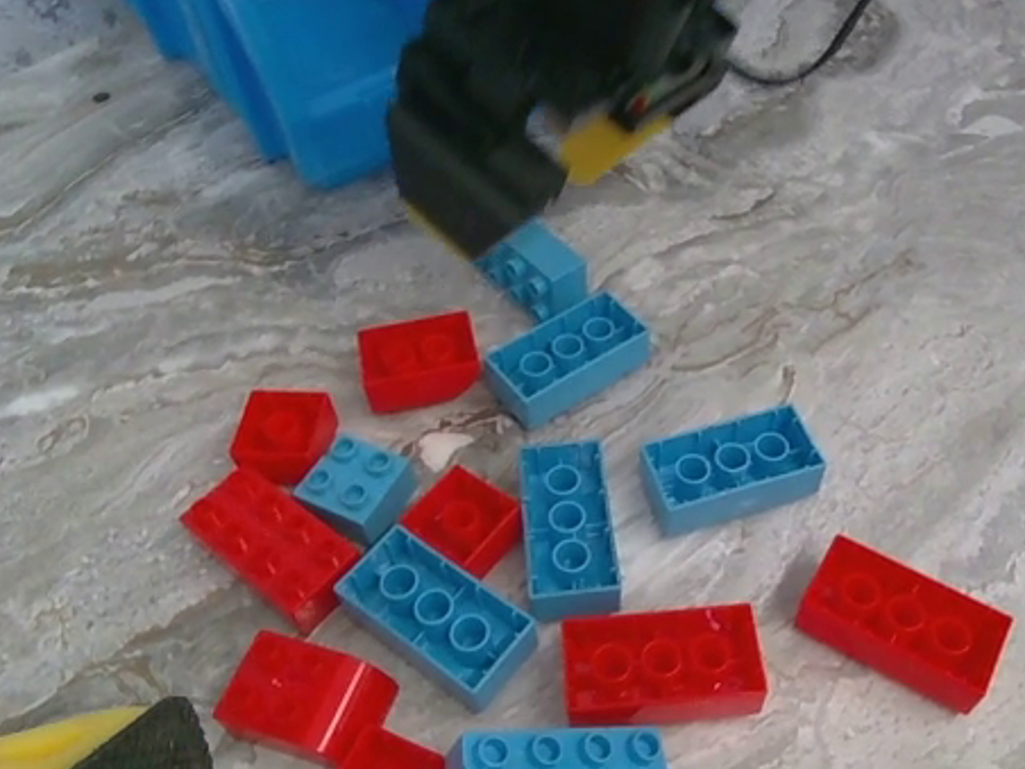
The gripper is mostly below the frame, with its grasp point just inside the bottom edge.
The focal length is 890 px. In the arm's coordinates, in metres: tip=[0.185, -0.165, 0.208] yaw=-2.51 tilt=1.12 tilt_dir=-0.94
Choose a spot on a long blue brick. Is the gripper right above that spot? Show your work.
Long blue brick: pixel (740, 468)
Where the gripper would land: below the picture
Error right in the picture ≈ 0.040 m
Error up in the picture ≈ 0.164 m
Picture right, in the arm's axes = (cos(yaw), sin(yaw)) = (cos(-2.51), sin(-2.51)) = (-0.807, -0.590)
Picture up, in the arm's axes = (-sin(yaw), cos(yaw)) = (0.590, -0.807)
Move = error right * picture right + error up * picture up = 0.040 * (-0.807, -0.590) + 0.164 * (0.590, -0.807) = (0.064, -0.156) m
Goal = tip + move = (0.185, -0.165) + (0.064, -0.156) = (0.249, -0.321) m
Distance to move = sqrt(0.064^2 + (-0.156)^2) = 0.169 m
Lined up (within 0.02 m)? 0.169 >= 0.02, so no
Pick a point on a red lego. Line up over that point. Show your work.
Red lego: pixel (876, 611)
Where the gripper would land: below the picture
Error right in the picture ≈ 0.081 m
Error up in the picture ≈ 0.108 m
Picture right, in the arm's axes = (cos(yaw), sin(yaw)) = (cos(-2.51), sin(-2.51)) = (-0.807, -0.590)
Picture up, in the arm's axes = (-sin(yaw), cos(yaw)) = (0.590, -0.807)
Move = error right * picture right + error up * picture up = 0.081 * (-0.807, -0.590) + 0.108 * (0.590, -0.807) = (-0.002, -0.135) m
Goal = tip + move = (0.185, -0.165) + (-0.002, -0.135) = (0.183, -0.300) m
Distance to move = sqrt((-0.002)^2 + (-0.135)^2) = 0.135 m
Lined up already (within 0.02 m)? 0.135 >= 0.02, so no
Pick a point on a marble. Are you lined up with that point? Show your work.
Marble: pixel (1023, 248)
Where the gripper would land: below the picture
Error right in the picture ≈ 0.195 m
Error up in the picture ≈ 0.314 m
Picture right, in the arm's axes = (cos(yaw), sin(yaw)) = (cos(-2.51), sin(-2.51)) = (-0.807, -0.590)
Picture up, in the arm's axes = (-sin(yaw), cos(yaw)) = (0.590, -0.807)
Move = error right * picture right + error up * picture up = 0.195 * (-0.807, -0.590) + 0.314 * (0.590, -0.807) = (0.028, -0.368) m
Goal = tip + move = (0.185, -0.165) + (0.028, -0.368) = (0.213, -0.533) m
Distance to move = sqrt(0.028^2 + (-0.368)^2) = 0.369 m
Lined up (within 0.02 m)? 0.369 >= 0.02, so no
